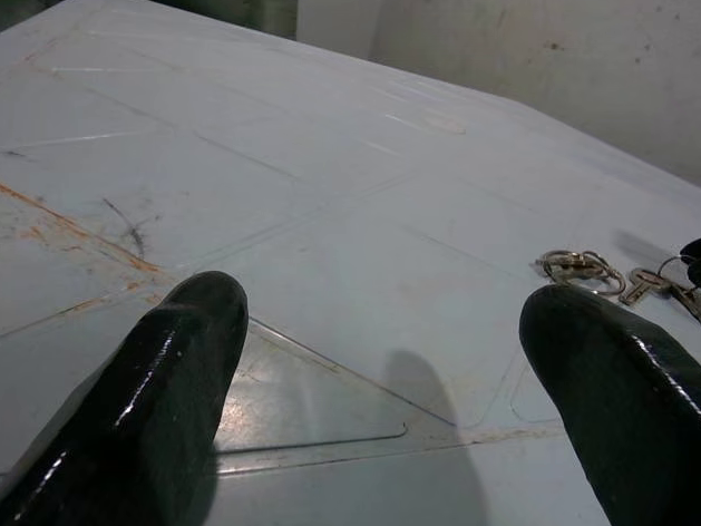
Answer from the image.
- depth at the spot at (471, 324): 17.5 centimetres
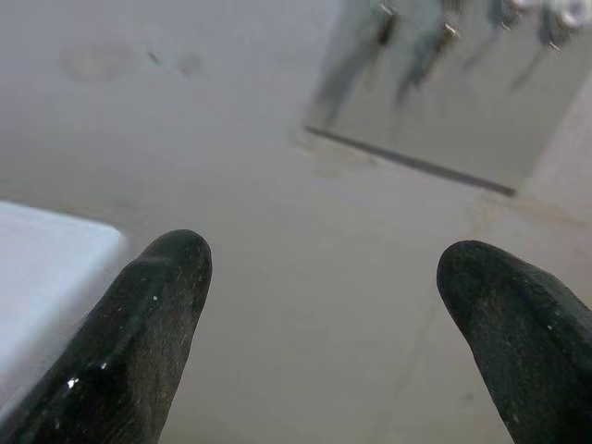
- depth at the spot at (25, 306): 25.8 centimetres
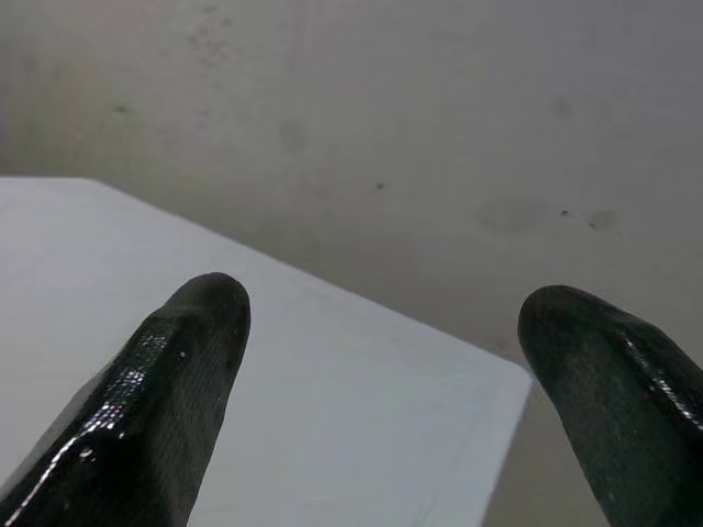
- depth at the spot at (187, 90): 80.3 centimetres
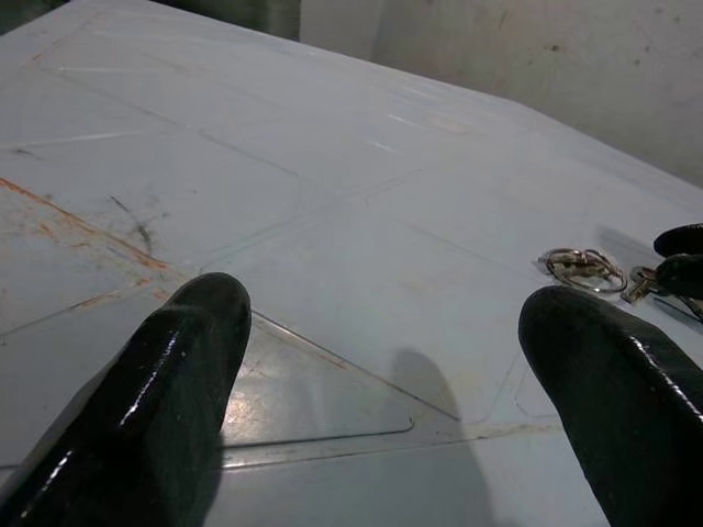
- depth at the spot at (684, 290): 23.2 centimetres
